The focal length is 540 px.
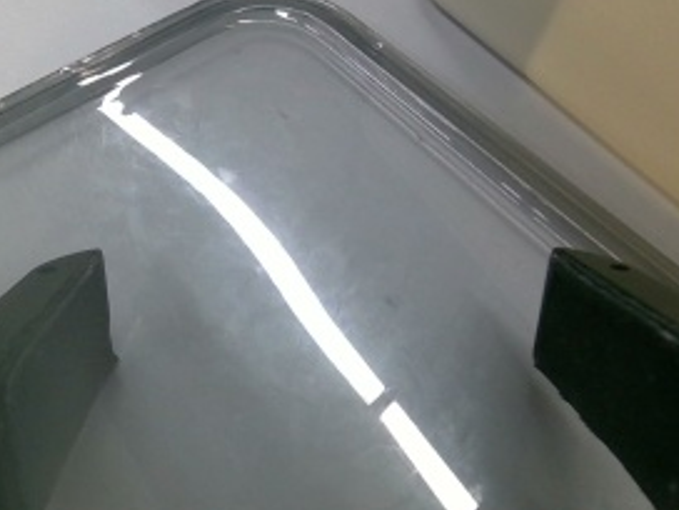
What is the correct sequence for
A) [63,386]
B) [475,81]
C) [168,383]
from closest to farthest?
[63,386]
[168,383]
[475,81]

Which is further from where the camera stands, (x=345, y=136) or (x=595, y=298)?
(x=345, y=136)

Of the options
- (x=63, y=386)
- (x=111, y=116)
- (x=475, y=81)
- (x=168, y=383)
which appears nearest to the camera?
(x=63, y=386)

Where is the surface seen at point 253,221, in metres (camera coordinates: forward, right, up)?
(0.118, -0.019, 0.007)

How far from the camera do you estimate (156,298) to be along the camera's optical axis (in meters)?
0.106

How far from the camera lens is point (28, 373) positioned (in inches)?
2.22

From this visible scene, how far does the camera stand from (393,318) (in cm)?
11.2

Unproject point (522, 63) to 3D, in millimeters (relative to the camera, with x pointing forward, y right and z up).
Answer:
(144, 46, 49)

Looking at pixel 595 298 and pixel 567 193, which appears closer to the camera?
pixel 595 298

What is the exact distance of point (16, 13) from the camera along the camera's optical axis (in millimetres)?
140

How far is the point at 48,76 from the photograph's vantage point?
0.130 meters

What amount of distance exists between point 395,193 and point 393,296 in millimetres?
25

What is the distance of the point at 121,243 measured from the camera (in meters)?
0.111

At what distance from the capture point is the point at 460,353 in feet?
0.362

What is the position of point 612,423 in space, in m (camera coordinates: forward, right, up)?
(0.079, 0.037, -0.023)

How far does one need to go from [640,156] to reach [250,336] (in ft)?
0.321

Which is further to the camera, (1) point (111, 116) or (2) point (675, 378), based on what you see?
(1) point (111, 116)

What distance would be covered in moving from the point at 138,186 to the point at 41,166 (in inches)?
0.93

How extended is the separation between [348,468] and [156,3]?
13.2 centimetres

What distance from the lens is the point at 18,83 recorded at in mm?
128

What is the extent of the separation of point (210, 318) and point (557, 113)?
3.97 inches

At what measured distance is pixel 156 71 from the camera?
0.440 feet

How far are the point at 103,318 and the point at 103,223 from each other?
3.6cm
